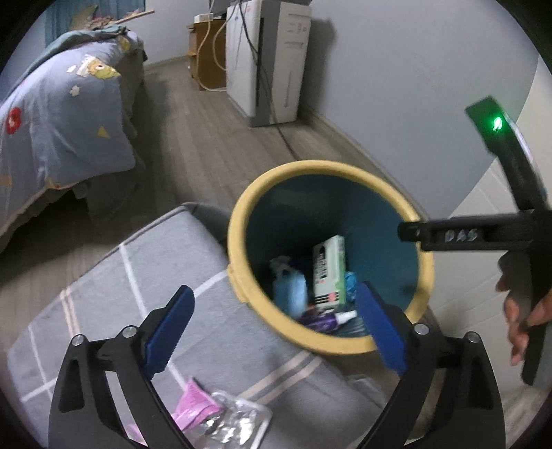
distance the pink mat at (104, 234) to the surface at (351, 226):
Can't see any pink mat.
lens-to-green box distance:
370 millimetres.
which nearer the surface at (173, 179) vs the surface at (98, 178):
The surface at (98, 178).
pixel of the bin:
(242, 221)
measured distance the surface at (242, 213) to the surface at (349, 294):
260 millimetres.
